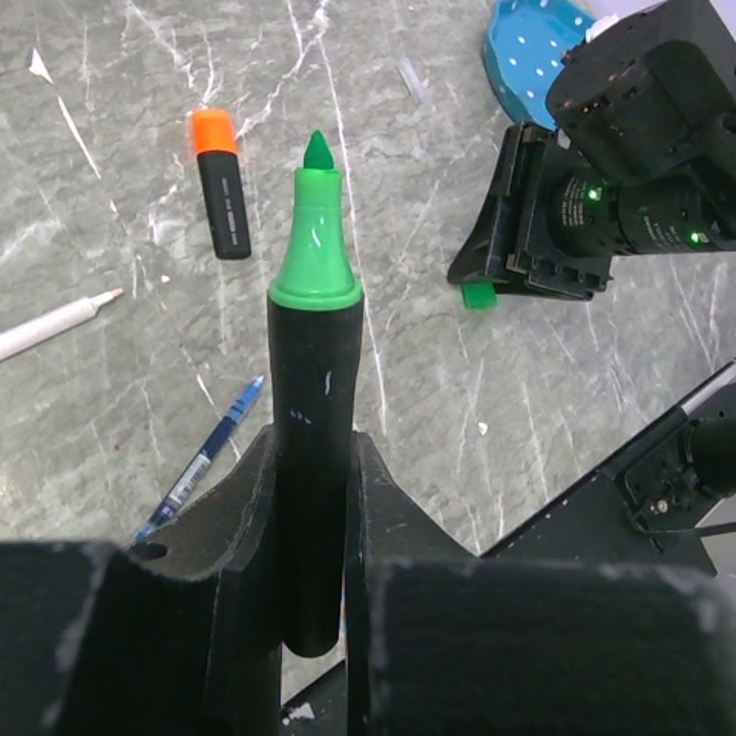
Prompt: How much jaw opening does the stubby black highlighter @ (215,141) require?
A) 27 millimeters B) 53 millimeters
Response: A

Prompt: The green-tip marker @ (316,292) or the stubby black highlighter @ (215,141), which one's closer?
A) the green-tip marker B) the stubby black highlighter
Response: A

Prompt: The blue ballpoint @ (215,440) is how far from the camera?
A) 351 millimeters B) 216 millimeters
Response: A

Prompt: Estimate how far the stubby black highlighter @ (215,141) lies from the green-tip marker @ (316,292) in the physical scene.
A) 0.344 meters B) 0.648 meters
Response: A

